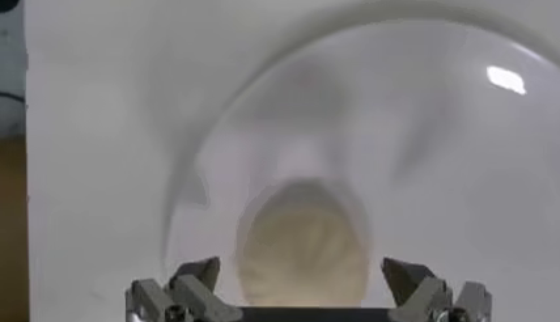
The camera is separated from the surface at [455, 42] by 27.2 centimetres.
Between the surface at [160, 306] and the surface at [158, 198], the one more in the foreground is the surface at [160, 306].
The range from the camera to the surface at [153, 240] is 28.3 centimetres.
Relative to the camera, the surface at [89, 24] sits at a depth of 28.3 centimetres.
